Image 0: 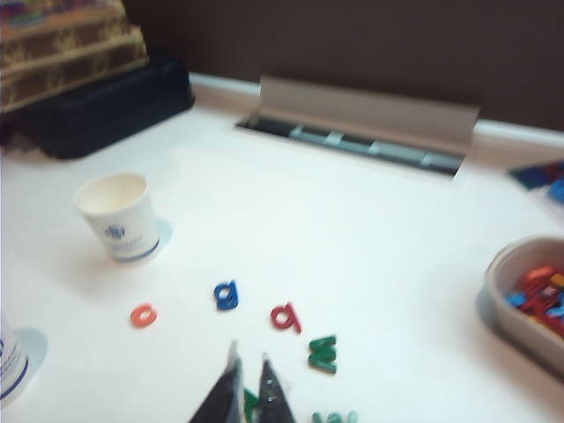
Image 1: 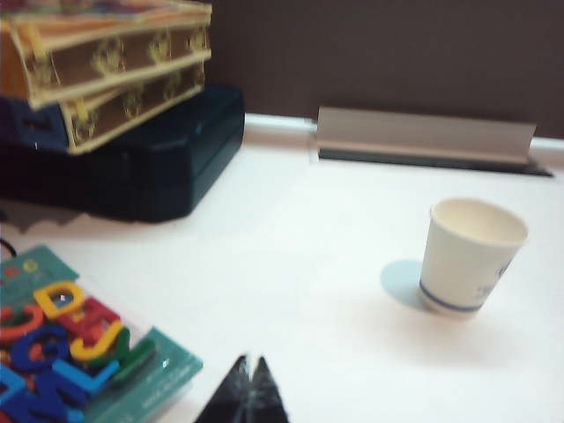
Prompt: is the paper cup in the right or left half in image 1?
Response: right

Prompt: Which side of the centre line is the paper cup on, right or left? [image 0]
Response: left

